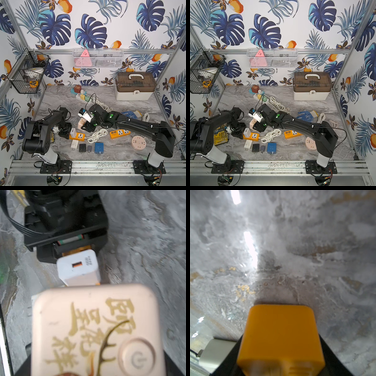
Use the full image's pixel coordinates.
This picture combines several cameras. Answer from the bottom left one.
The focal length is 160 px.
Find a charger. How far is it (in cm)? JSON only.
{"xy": [78, 267], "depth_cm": 19.4}
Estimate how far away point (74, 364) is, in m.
0.062
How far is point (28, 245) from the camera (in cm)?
18.5
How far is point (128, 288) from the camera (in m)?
0.069
